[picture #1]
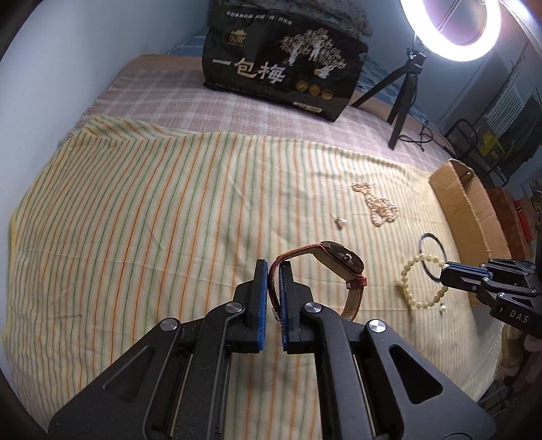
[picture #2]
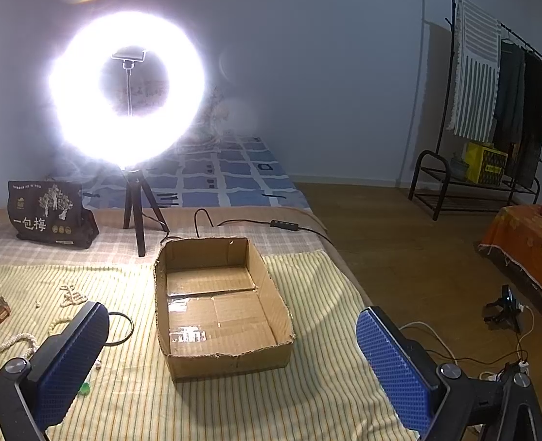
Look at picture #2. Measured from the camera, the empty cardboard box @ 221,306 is 47cm away.
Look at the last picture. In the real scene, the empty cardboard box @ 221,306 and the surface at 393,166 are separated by 206cm, point to point.
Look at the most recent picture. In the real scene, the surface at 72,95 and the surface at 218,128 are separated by 90cm, point to point.
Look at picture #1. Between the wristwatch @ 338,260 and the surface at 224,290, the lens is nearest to the wristwatch @ 338,260.
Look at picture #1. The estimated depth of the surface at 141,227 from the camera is 15cm.
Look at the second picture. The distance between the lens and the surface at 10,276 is 42cm.
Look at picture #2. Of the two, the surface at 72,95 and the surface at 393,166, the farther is the surface at 393,166.
